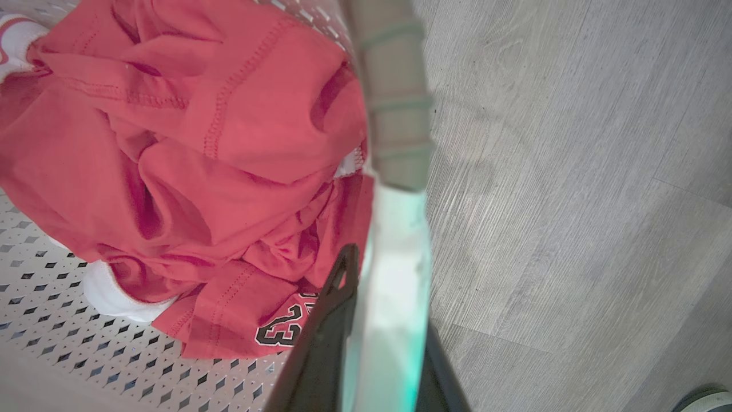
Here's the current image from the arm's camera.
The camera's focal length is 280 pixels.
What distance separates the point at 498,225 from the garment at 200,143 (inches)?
They're about 14.9 in apart.

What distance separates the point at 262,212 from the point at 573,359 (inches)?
They're about 20.2 in apart.

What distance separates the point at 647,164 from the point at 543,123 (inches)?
They're about 6.7 in apart.

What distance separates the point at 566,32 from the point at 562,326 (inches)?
They're about 16.7 in apart.

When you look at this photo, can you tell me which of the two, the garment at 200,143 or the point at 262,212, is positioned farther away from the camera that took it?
The point at 262,212 is further.

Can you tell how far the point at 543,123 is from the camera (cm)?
I'd say 39.8 cm.

